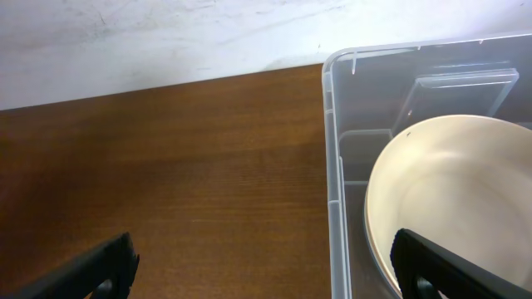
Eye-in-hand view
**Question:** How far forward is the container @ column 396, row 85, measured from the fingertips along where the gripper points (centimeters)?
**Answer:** 21.4 cm

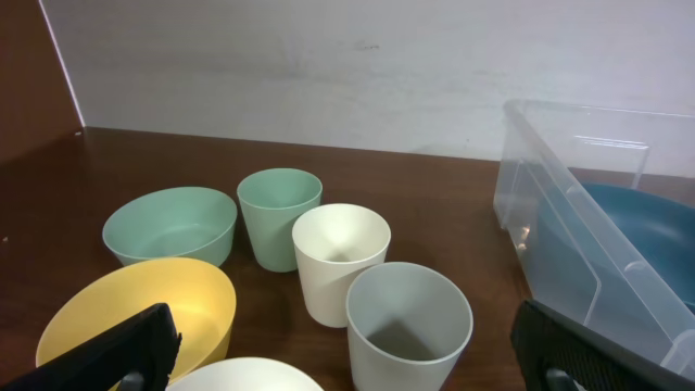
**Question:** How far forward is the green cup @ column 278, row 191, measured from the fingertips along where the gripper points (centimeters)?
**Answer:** 26.5 cm

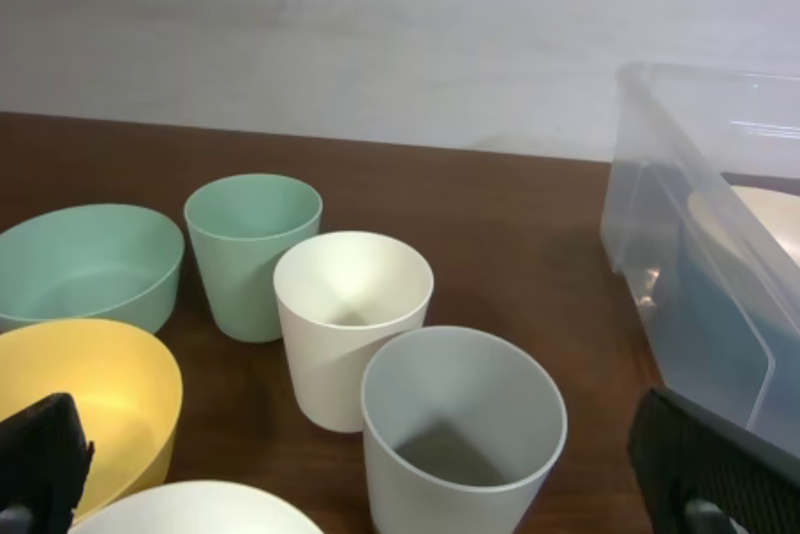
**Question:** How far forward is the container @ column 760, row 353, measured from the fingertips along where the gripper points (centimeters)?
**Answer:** 10.2 cm

